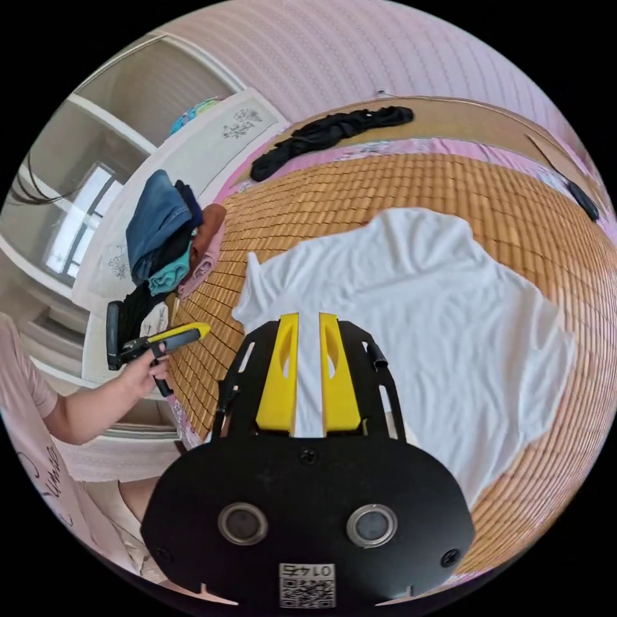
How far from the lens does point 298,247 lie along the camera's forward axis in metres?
0.32

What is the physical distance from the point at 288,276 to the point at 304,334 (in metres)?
0.11

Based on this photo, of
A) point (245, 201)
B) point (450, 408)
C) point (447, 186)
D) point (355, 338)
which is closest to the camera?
point (355, 338)

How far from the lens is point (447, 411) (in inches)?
5.73

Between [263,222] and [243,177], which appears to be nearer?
[263,222]

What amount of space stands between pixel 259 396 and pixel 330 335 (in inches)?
2.01

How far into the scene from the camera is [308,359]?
0.24m

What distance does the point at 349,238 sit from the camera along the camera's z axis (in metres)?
0.27

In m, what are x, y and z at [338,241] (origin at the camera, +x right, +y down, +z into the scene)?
(0.052, -0.123, 0.282)

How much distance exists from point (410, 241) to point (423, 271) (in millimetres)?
49

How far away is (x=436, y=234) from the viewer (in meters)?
0.20

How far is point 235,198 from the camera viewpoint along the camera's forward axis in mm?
667

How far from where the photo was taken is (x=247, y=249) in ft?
1.42

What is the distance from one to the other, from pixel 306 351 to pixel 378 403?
0.624 ft

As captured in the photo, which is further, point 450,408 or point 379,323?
point 379,323

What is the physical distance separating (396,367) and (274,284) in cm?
24.2

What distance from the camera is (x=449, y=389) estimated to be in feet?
0.50

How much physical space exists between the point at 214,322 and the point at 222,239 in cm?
30.8

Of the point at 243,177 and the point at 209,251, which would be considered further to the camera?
the point at 243,177

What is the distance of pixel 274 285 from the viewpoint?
0.33 meters

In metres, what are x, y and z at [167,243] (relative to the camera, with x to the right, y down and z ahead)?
(-0.375, -0.192, 0.376)

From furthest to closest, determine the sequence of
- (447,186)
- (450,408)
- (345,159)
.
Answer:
(345,159) → (447,186) → (450,408)

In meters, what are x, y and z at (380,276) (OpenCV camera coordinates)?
(0.102, -0.054, 0.235)
